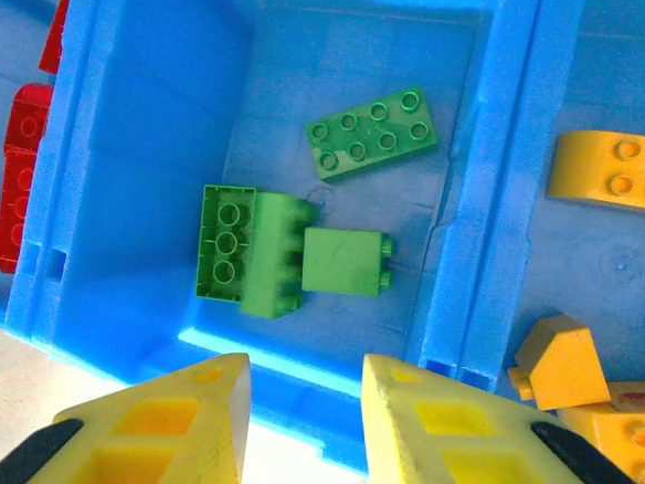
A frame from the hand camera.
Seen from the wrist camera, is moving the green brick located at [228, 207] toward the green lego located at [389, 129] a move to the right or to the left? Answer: right
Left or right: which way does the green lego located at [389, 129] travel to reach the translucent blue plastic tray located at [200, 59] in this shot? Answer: left
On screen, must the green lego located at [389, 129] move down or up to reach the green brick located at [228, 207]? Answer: down
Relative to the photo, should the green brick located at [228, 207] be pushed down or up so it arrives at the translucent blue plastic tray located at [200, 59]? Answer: up
